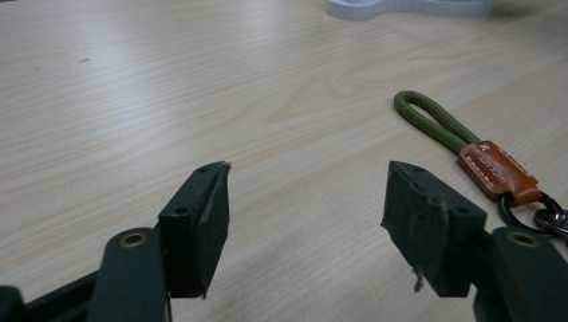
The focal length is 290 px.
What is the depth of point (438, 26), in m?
0.326
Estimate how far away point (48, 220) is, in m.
0.134
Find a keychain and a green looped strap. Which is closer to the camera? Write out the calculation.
Keychain: at (505, 183), depth ~ 14.8 cm
Green looped strap: at (448, 132), depth ~ 18.0 cm
Compare the depths: 14.8 < 18.0
Answer: keychain
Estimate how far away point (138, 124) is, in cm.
18.6
